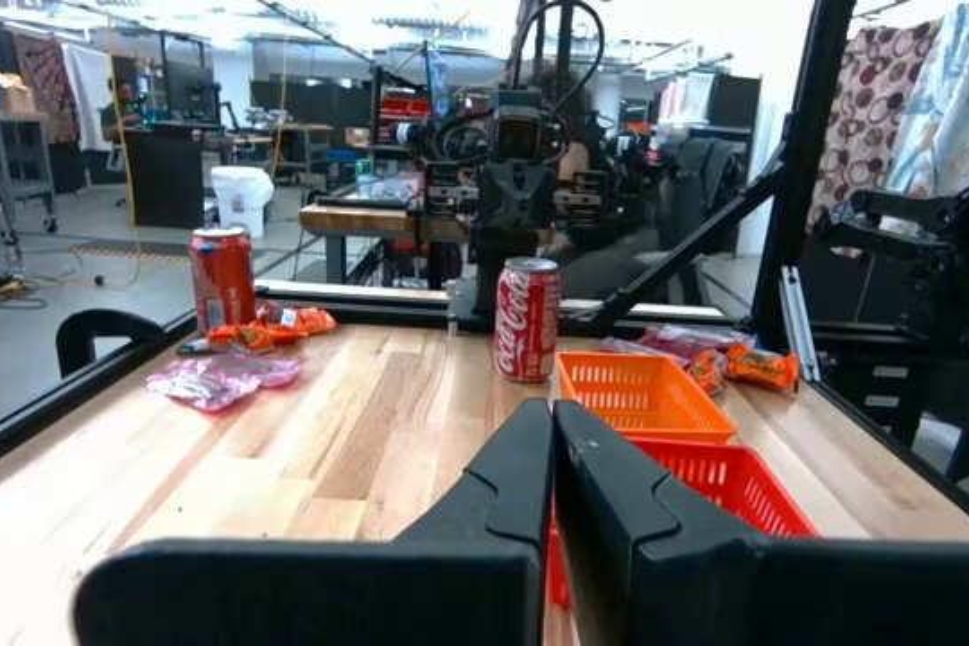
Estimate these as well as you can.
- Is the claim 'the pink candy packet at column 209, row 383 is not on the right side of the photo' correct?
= yes
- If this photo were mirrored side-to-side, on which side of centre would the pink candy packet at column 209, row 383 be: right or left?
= right
